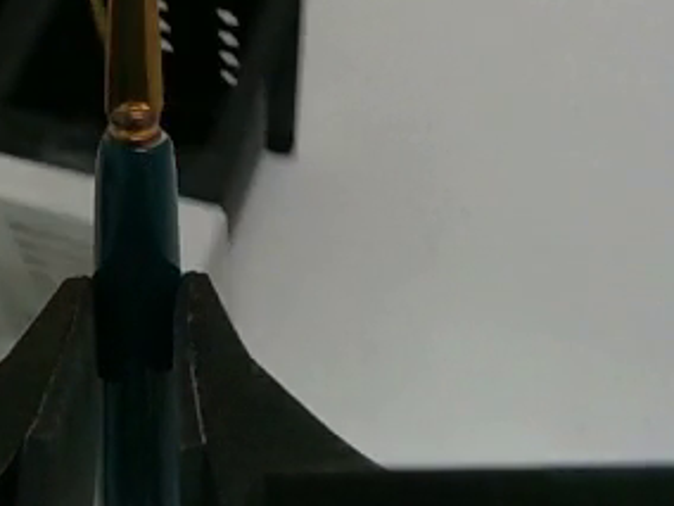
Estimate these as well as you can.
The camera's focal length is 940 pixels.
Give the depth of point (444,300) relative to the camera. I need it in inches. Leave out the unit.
16.8
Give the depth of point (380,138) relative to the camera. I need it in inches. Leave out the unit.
18.2
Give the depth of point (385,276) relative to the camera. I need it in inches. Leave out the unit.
16.9
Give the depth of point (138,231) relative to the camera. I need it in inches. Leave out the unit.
5.1
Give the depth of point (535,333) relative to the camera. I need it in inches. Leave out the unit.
16.7
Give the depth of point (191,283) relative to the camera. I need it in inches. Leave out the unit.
5.3
